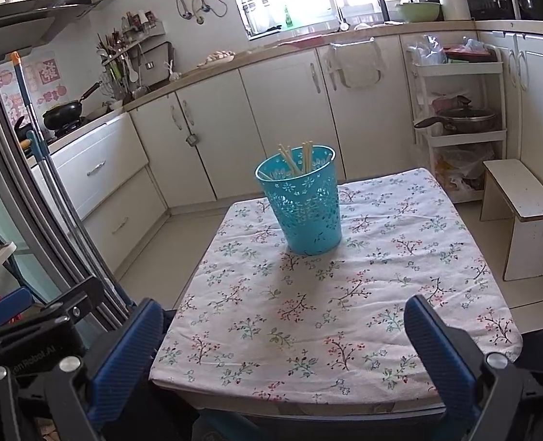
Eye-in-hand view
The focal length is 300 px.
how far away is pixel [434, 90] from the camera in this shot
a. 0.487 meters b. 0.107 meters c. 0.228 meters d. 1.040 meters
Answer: d.
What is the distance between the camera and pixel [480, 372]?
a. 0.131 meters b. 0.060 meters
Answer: b.
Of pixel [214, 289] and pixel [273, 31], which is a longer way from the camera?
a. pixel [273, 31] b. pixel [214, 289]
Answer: a.
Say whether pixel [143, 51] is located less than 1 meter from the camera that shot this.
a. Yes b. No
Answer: b.
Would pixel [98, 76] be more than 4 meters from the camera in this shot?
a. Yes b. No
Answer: b.
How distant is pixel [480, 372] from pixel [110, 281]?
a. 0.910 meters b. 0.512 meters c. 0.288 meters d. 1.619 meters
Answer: a.
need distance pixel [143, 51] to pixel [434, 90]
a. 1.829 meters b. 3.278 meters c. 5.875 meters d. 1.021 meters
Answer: a.
